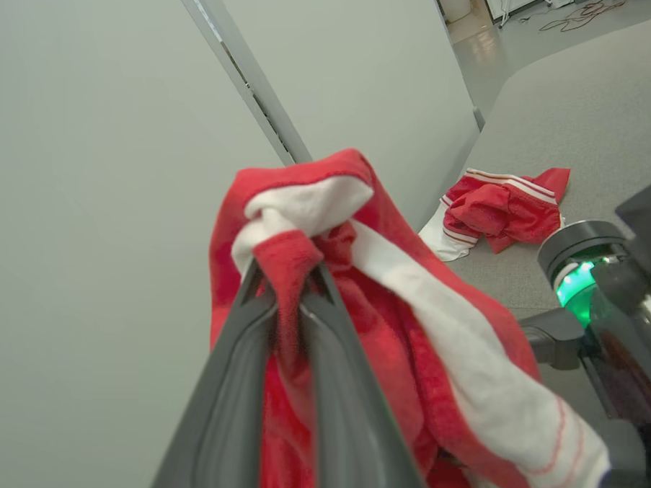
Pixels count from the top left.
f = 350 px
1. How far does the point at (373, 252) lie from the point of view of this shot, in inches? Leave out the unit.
4.4
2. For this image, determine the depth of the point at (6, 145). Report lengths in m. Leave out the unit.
0.386
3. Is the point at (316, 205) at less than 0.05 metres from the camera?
no
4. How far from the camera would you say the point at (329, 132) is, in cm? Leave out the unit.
87.0
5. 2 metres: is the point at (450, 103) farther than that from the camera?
no
